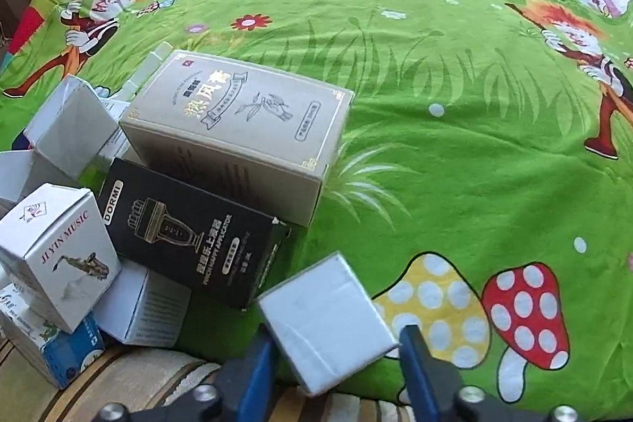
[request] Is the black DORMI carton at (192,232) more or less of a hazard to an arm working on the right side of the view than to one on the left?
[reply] less
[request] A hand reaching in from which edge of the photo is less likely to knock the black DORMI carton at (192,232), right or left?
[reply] right
